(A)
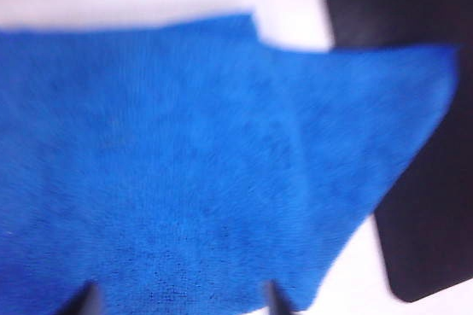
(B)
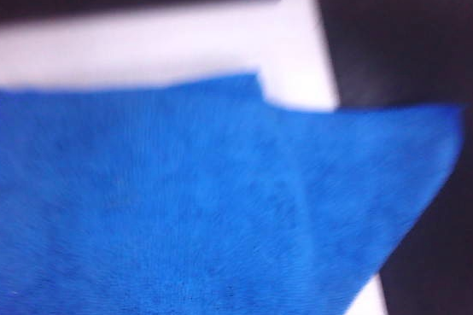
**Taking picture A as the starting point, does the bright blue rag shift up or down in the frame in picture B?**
down

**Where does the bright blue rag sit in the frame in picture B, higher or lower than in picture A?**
lower

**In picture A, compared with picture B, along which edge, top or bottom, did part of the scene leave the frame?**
top

